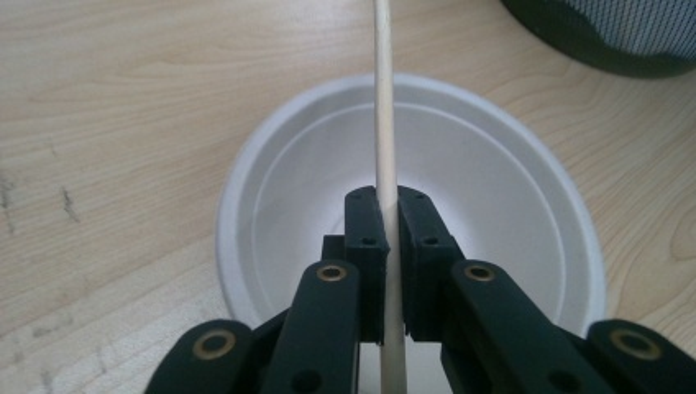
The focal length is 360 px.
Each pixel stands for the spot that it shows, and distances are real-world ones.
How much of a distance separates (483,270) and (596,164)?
7.12 inches

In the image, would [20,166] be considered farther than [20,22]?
No

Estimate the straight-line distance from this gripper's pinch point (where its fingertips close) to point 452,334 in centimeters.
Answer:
4.6

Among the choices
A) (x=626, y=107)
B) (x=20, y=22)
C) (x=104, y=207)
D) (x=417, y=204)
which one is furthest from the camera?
(x=626, y=107)

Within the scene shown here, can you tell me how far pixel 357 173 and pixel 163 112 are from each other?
0.334 ft

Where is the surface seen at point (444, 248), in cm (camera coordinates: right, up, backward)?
(2.1, -1.1, -7.8)

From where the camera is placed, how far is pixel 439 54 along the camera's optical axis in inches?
8.95

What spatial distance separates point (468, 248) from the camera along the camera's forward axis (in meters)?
0.17

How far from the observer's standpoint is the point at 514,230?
15.4 centimetres

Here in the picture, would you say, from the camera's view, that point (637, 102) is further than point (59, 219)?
Yes

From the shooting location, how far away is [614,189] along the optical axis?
0.20 m

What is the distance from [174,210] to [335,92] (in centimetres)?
8.7

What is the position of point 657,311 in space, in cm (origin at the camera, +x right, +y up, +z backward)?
(15.0, -5.5, -17.2)

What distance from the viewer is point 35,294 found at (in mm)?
134

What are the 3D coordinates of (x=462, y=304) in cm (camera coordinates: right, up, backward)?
(2.2, -2.0, -6.8)

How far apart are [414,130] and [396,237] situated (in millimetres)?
82

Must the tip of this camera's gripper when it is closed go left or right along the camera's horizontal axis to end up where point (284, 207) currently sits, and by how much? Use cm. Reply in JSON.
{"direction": "left", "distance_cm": 3.7}

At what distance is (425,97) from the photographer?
0.15m

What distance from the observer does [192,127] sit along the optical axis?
17.6 cm

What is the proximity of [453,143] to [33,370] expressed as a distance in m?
0.18

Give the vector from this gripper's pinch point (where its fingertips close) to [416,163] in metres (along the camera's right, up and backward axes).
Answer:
(0.023, 0.024, -0.059)

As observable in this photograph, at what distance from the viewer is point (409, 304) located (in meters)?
0.08

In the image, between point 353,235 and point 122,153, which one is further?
point 122,153

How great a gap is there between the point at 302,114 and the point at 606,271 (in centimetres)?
16.7

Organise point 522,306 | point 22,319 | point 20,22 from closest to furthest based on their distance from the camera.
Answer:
1. point 522,306
2. point 22,319
3. point 20,22

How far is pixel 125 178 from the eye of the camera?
159 mm

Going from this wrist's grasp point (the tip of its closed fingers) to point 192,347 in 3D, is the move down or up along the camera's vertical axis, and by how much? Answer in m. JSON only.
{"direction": "down", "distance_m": 0.016}
